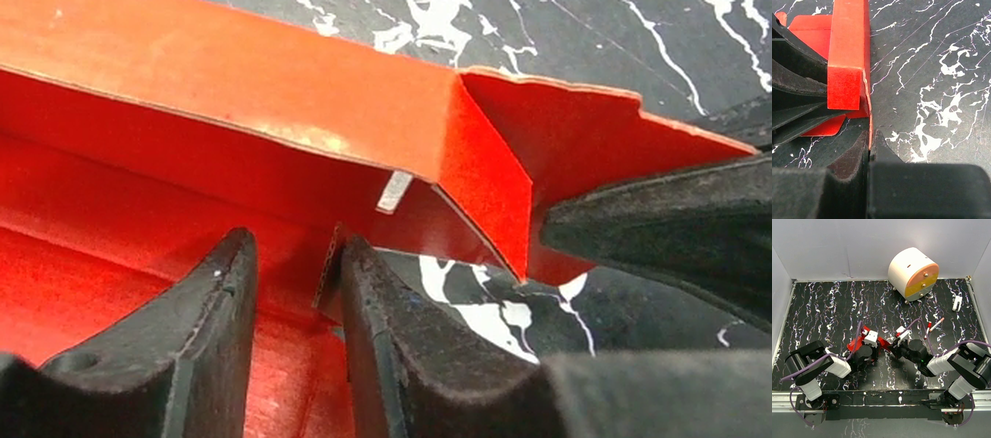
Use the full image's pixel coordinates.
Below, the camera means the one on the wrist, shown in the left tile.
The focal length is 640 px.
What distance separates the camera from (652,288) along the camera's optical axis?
0.611 ft

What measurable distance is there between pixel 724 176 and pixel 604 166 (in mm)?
18

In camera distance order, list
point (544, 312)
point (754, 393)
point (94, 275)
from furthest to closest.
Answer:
point (544, 312)
point (94, 275)
point (754, 393)

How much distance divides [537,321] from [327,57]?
4.30 inches

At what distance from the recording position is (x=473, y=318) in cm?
17.3

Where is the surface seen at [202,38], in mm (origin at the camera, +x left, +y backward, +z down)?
(27, -89, -26)

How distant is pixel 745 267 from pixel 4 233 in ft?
0.53

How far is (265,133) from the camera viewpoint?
85 mm

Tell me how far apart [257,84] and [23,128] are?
94mm

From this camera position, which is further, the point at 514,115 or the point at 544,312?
the point at 544,312

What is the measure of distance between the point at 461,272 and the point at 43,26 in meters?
0.12

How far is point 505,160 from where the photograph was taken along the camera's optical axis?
0.11 metres

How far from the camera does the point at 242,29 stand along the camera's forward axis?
0.09 meters

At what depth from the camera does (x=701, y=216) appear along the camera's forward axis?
0.366ft

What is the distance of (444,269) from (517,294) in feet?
0.07

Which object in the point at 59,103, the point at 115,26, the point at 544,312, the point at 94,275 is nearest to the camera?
the point at 115,26

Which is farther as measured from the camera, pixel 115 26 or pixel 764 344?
pixel 764 344

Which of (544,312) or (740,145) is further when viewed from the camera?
(544,312)

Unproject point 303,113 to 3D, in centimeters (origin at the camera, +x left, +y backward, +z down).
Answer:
(1.2, -8.8, -1.5)

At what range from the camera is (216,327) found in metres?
0.09

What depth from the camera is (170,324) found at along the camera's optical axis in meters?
0.09

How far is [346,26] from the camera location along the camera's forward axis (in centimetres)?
18.9

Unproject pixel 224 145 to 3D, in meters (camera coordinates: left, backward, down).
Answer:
(0.034, -0.132, -0.016)
